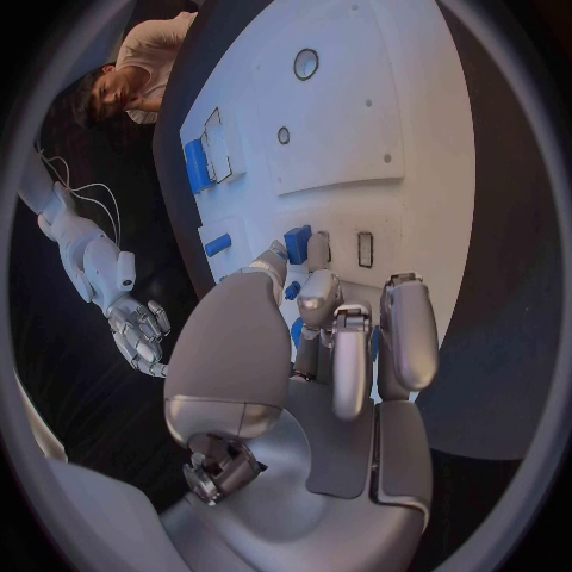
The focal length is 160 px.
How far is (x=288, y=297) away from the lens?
0.183 m

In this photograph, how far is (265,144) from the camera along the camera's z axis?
0.424ft

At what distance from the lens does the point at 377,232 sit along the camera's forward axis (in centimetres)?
10.7

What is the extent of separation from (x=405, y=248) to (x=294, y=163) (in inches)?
4.05

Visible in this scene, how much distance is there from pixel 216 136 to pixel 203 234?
0.153 m

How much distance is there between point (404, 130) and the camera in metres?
0.071

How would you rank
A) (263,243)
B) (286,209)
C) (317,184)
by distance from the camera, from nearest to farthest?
(317,184) < (286,209) < (263,243)

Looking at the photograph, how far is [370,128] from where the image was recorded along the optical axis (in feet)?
0.263

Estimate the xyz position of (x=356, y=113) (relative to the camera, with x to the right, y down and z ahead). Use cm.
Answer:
(4.5, -9.2, 8.0)

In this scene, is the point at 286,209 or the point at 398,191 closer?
the point at 398,191

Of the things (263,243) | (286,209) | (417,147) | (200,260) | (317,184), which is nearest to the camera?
(417,147)

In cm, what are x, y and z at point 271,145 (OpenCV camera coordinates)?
(-1.7, -10.1, 12.7)

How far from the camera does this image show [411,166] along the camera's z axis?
0.078 m

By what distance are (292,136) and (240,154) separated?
0.232 ft

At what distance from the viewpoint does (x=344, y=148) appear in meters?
0.095

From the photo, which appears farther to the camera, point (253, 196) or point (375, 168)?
point (253, 196)

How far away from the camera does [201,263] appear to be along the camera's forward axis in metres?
0.351

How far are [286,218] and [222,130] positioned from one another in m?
0.108

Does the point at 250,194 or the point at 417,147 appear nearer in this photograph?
the point at 417,147

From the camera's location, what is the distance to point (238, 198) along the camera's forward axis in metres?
0.187

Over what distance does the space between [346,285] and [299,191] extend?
0.266 ft

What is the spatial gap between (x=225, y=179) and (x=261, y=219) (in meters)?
0.056

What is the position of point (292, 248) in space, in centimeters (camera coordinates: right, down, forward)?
(0.3, -2.5, 13.3)
